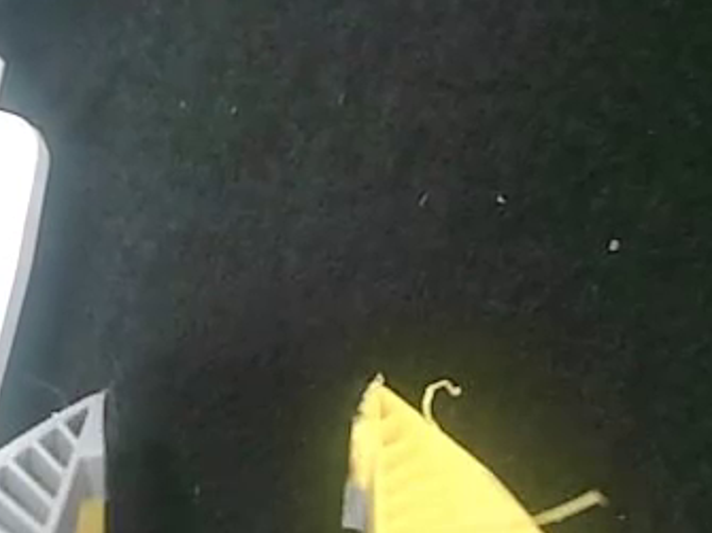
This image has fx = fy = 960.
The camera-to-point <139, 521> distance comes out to 13.2 centimeters.
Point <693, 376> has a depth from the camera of 14.7 centimeters.
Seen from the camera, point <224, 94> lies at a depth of 13.2 centimeters.
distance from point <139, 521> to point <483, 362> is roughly 5.3 centimeters
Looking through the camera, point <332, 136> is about 13.5 centimeters away.
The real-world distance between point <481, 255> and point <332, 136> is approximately 2.7 centimeters.
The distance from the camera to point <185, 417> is 13.2 centimeters.
